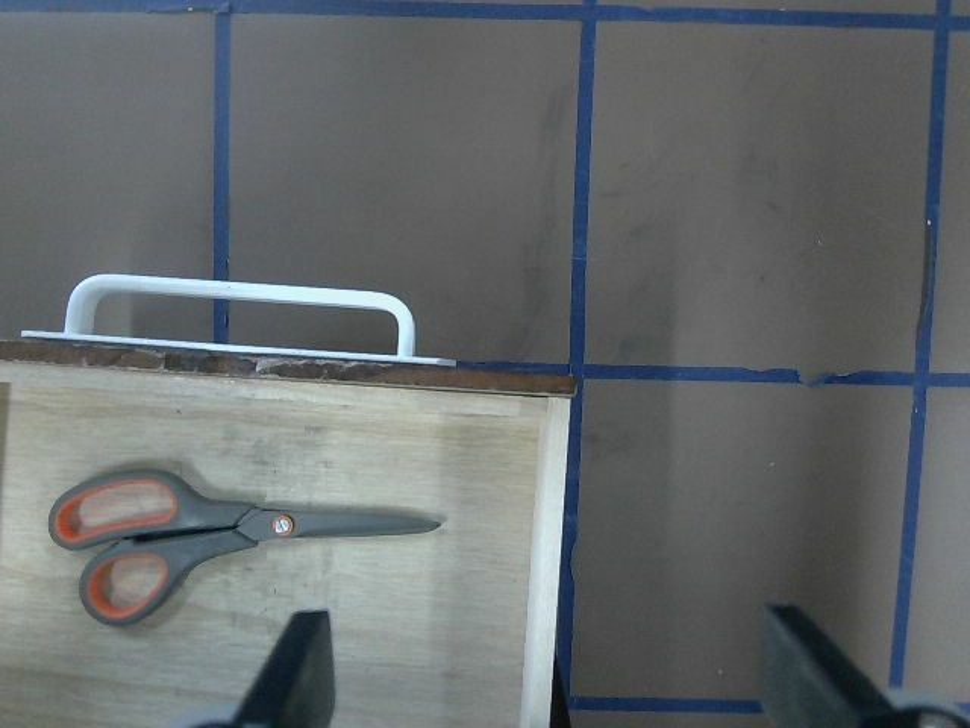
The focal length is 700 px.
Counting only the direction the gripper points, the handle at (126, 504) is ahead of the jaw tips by 0.203 m.
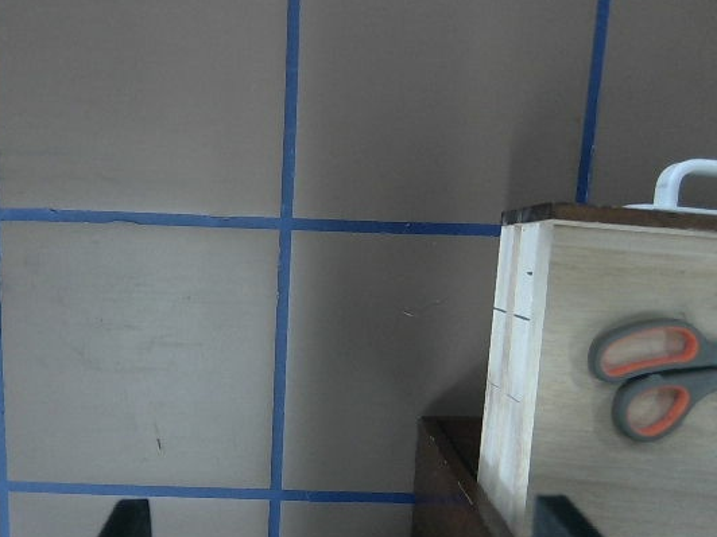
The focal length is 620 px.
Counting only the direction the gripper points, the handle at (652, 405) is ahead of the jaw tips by 0.246 m.
